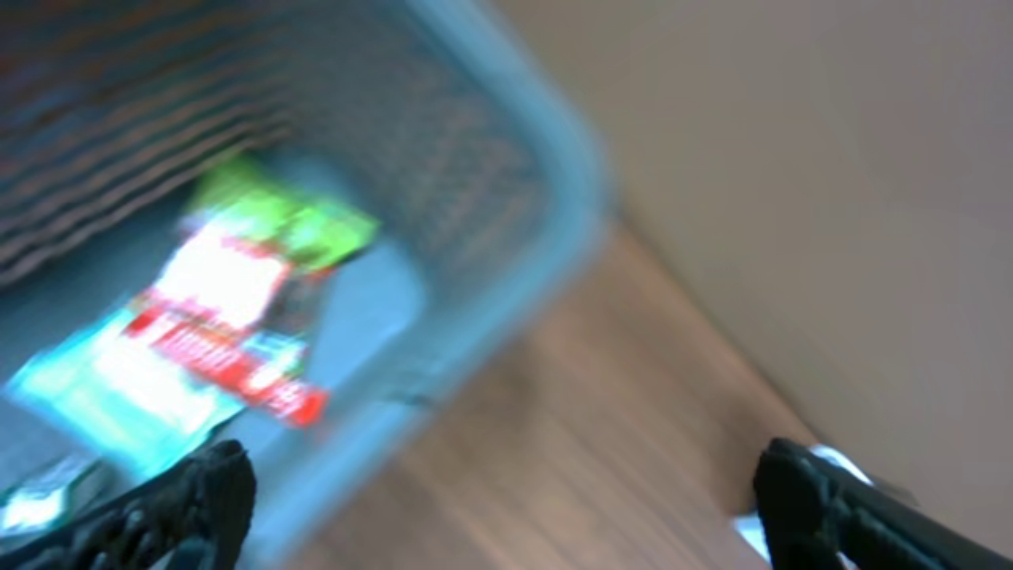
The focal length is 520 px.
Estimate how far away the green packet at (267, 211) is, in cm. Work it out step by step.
Physical span ~ 14.7 cm
Edge pixels: (198, 186), (364, 246)
Apparent span = sqrt((364 - 198)**2 + (246 - 186)**2) = 177 px
Depth = focal length * physical span / apparent span = 520 * 14.7 / 177 = 43.2 cm
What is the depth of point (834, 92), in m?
0.389
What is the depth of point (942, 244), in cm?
40.3
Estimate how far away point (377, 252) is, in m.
0.486
